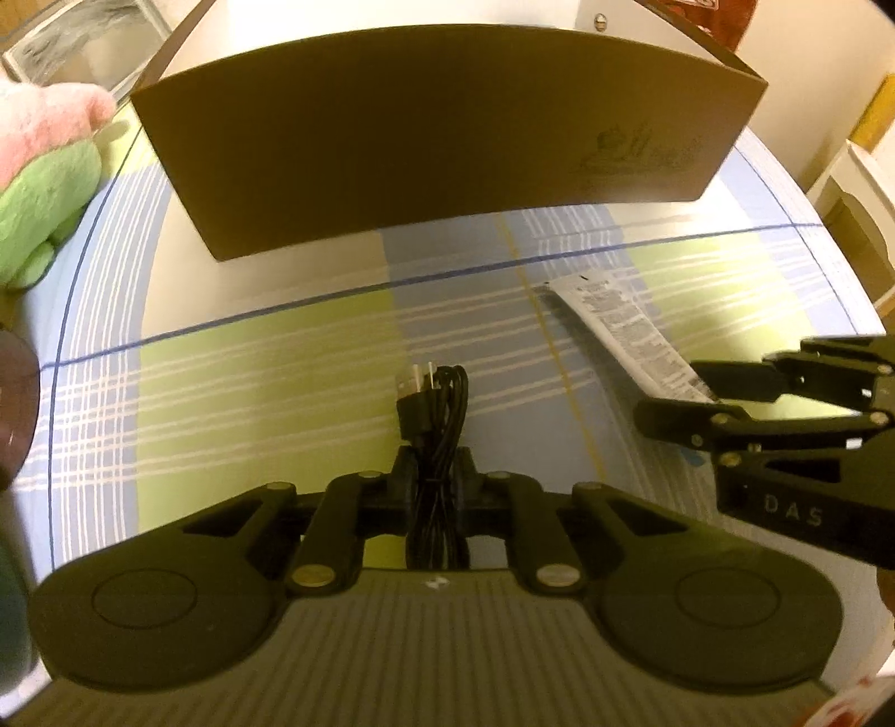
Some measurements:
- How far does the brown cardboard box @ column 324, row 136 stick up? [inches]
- 4.5 in.
